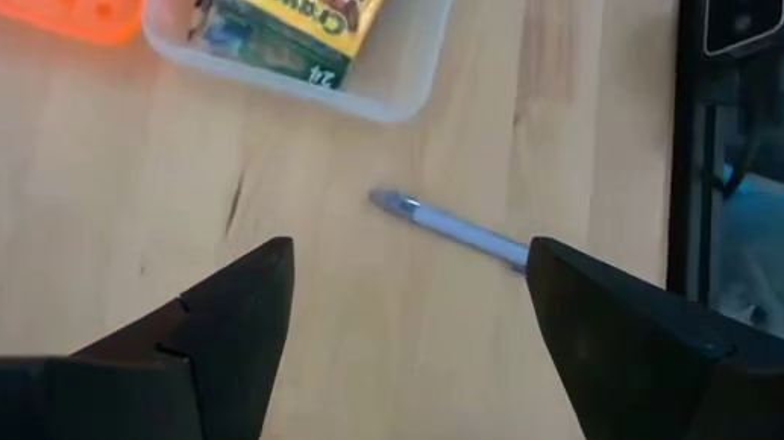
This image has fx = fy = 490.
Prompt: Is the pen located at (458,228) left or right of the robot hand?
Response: right

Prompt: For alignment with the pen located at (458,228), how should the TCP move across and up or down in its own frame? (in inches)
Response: 1.4 right; 2.0 down

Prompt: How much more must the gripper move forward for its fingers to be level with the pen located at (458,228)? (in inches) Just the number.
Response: 4.9

